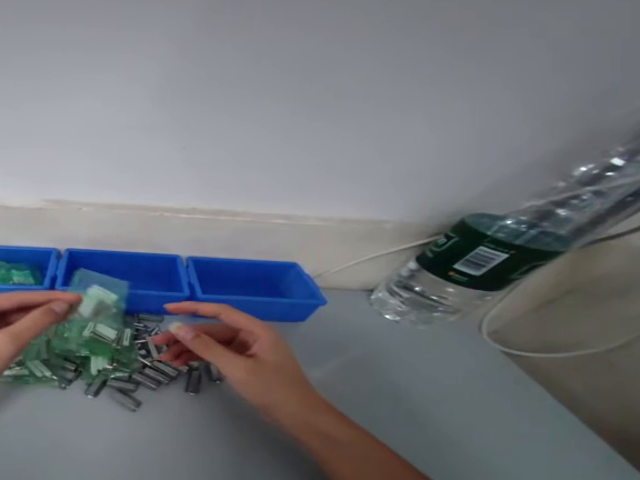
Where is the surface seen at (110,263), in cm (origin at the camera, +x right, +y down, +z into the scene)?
(-22.5, 2.5, 38.0)

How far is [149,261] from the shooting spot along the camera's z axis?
0.41 meters

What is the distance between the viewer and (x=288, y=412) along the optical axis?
245mm

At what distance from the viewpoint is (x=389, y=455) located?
25.7cm

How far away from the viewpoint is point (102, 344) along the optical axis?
0.27m

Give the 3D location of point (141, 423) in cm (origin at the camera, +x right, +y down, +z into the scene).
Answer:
(-12.2, 19.9, 24.4)

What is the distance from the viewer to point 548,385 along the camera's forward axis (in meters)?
0.70

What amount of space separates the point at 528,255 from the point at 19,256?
0.52 metres

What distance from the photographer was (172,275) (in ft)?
1.35

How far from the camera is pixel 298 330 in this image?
523 mm

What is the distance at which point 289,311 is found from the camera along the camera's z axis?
1.420ft

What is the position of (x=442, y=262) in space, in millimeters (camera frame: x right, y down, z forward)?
(116, 36, 496)

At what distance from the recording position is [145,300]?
0.36 meters
